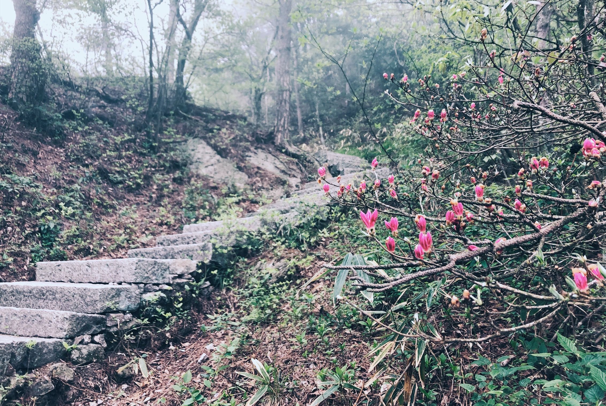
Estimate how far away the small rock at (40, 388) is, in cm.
241.0
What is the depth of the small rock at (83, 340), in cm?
280.3
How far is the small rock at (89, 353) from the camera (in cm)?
273.2
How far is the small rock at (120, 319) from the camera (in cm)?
302.5
